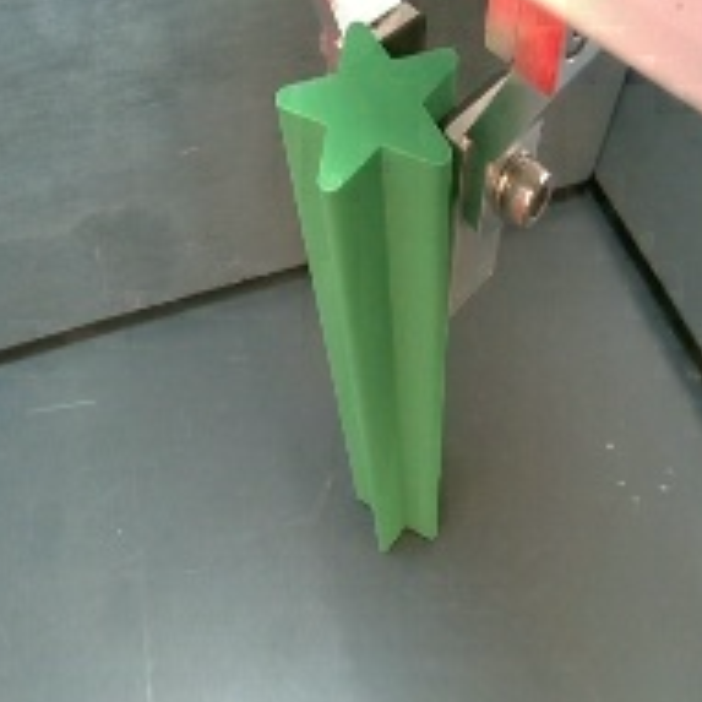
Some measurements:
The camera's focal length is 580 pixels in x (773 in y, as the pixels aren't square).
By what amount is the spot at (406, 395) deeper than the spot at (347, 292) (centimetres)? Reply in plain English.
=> The additional distance from the camera to the spot at (406, 395), beyond the spot at (347, 292), is 3.3cm.
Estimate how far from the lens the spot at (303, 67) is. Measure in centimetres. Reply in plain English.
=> Relative to the camera, the spot at (303, 67) sits at a depth of 27.5cm.
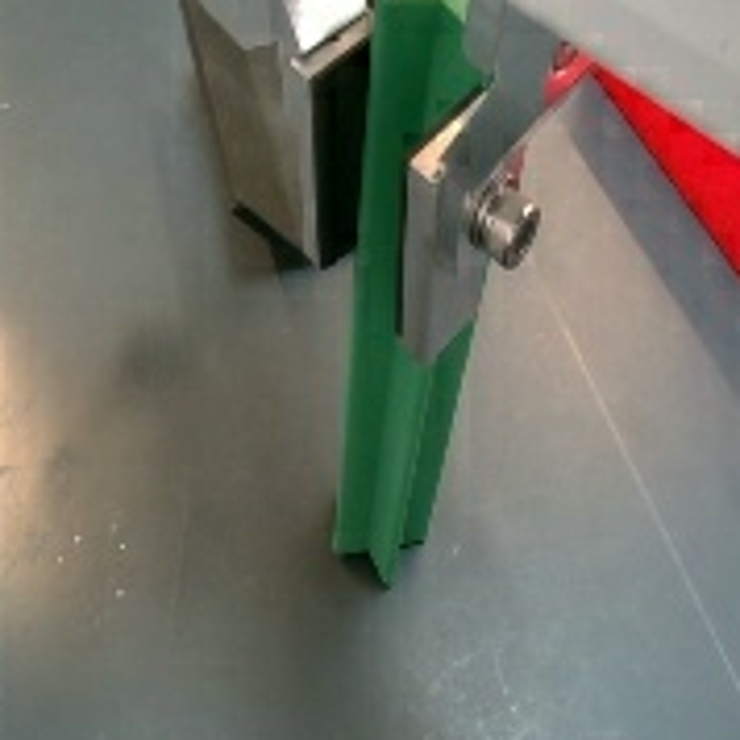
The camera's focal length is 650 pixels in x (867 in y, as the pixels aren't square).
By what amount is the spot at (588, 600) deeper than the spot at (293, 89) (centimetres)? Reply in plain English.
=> The additional distance from the camera to the spot at (588, 600), beyond the spot at (293, 89), is 8.9cm.
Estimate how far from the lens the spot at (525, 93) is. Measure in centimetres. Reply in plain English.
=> Relative to the camera, the spot at (525, 93) sits at a depth of 10.5cm.
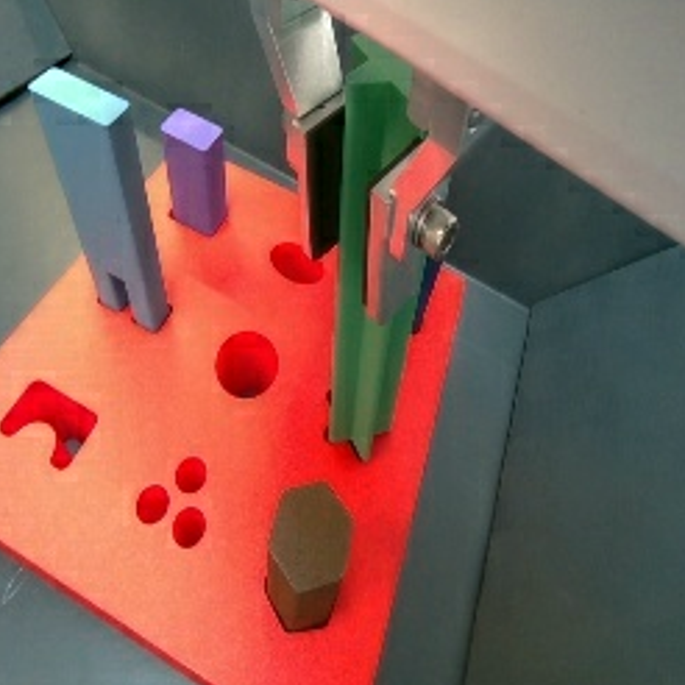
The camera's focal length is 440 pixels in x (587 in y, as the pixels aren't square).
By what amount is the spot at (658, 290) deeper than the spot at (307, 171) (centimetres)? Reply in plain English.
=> The additional distance from the camera to the spot at (658, 290), beyond the spot at (307, 171), is 15.0cm.
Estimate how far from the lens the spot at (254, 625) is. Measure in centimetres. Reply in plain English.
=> Relative to the camera, the spot at (254, 625) sits at a depth of 18.9cm.
